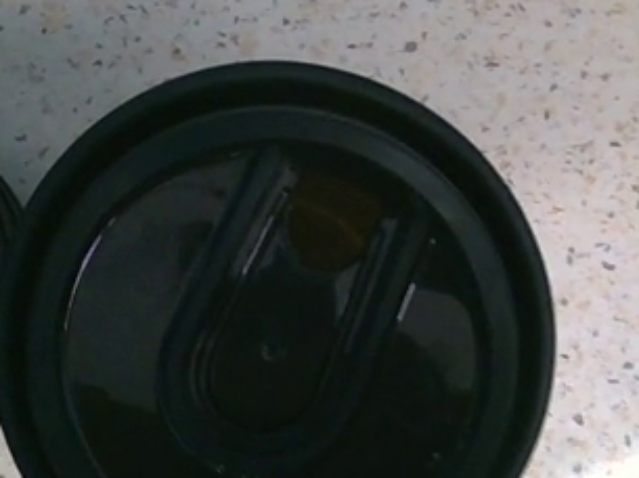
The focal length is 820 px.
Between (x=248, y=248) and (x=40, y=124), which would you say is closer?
(x=248, y=248)

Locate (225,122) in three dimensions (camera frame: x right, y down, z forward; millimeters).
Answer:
(-18, -22, 158)

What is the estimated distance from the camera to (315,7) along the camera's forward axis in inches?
9.46

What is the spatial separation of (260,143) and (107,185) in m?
0.031

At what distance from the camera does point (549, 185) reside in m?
0.243

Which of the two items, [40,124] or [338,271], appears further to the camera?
[40,124]

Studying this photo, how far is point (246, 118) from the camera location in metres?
0.158

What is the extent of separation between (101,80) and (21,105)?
24mm

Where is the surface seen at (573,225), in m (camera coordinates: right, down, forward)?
(0.075, -0.004, 0.243)

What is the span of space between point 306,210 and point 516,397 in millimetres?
56

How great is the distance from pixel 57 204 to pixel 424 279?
7.4 centimetres

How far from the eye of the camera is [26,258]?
0.518 ft

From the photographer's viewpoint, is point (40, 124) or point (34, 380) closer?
point (34, 380)

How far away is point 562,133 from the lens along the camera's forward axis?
243 millimetres

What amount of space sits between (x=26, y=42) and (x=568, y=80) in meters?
0.160

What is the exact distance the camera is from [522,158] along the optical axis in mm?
242

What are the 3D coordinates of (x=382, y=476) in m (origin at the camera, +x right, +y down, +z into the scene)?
(0.013, 0.048, 0.166)

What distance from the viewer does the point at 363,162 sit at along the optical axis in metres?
0.162

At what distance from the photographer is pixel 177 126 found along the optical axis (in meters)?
0.160

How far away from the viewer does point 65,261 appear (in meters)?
0.160
